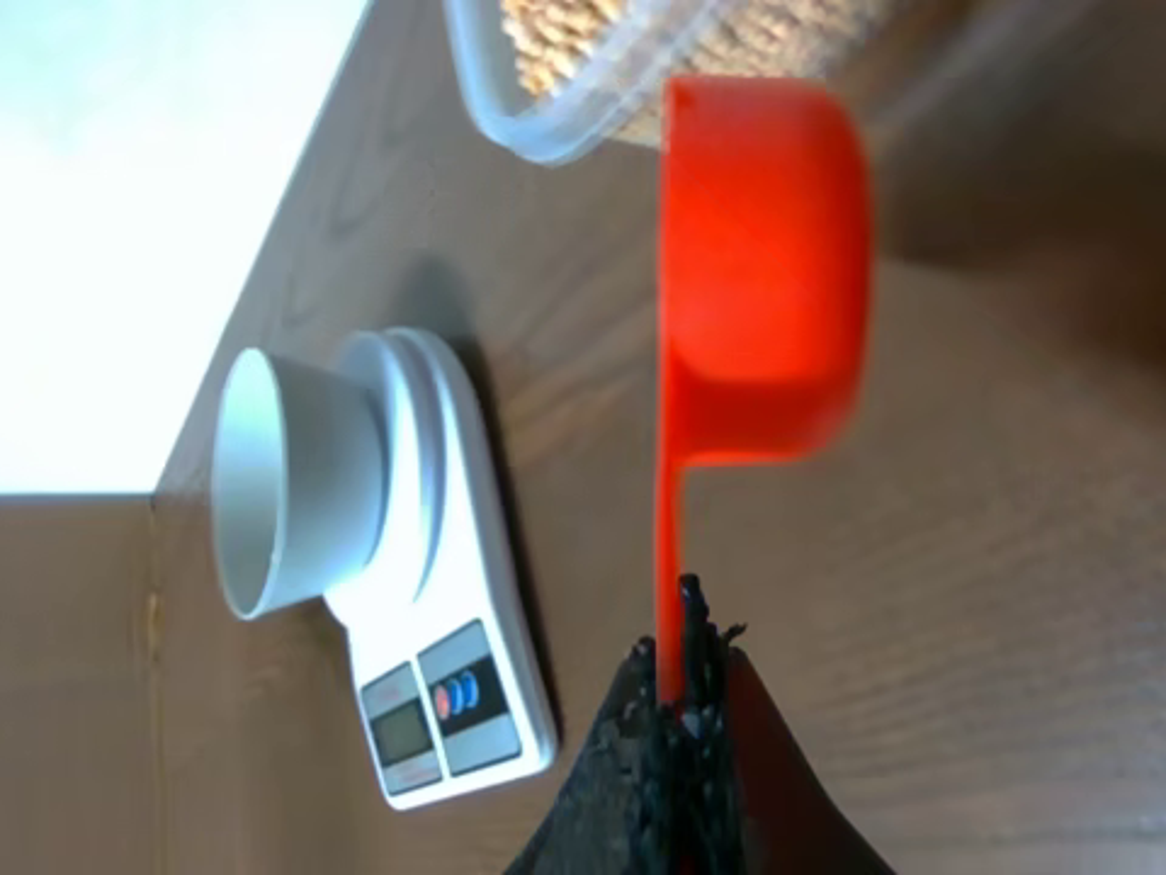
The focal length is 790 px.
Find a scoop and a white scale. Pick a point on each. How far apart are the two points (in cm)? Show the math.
Scoop: pixel (763, 190), depth ≈ 10.7 cm
White scale: pixel (431, 611), depth ≈ 34.4 cm
Offset across the image ≈ 16.0 cm
Depth offset = 34.4 - 10.7 = 23.7 cm
Distance = √(offset across the image² + depth offset²) = √(16.0² + 23.7²) = 28.6 cm
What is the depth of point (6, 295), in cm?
65.1
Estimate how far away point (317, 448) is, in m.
0.317
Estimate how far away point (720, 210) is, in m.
0.106
